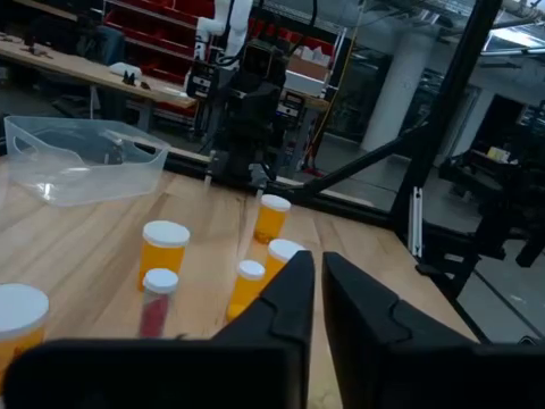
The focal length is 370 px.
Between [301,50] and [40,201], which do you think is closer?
[40,201]

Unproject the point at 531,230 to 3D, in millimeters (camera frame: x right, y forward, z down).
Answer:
(569, 775, 56)

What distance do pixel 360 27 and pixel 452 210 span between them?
2667 mm

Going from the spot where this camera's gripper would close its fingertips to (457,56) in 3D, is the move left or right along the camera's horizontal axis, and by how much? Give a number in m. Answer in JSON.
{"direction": "right", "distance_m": 0.341}

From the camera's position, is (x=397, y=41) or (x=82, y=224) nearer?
(x=82, y=224)

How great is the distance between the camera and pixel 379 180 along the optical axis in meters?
4.258

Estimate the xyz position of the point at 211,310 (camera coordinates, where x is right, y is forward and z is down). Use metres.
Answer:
(-0.063, 0.385, 0.111)

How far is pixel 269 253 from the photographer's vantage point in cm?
40.8

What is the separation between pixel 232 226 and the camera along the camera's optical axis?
1.937ft

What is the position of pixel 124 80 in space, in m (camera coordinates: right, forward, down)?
(-0.856, 2.158, -0.719)

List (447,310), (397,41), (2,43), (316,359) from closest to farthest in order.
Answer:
(316,359)
(447,310)
(2,43)
(397,41)

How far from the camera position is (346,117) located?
16.397ft

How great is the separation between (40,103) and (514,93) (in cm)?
561.4

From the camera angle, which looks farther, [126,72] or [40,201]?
[126,72]

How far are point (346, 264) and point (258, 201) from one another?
63.7 centimetres

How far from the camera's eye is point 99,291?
0.365m

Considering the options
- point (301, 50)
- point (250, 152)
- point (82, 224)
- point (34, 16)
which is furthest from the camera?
point (34, 16)

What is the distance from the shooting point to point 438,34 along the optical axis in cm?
464.7

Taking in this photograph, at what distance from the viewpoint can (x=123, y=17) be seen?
3.932 metres

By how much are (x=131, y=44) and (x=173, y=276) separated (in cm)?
407.4

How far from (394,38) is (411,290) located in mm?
4977

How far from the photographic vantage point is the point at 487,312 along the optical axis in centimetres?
228.1

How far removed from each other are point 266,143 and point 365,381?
0.692m

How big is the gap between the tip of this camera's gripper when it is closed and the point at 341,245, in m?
0.548

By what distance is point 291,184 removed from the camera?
2.693ft

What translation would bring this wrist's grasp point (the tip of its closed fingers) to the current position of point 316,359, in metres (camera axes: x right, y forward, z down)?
(0.029, 0.251, 0.134)

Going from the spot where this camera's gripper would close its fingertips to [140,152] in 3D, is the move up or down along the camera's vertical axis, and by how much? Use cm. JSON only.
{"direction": "up", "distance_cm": 11.2}
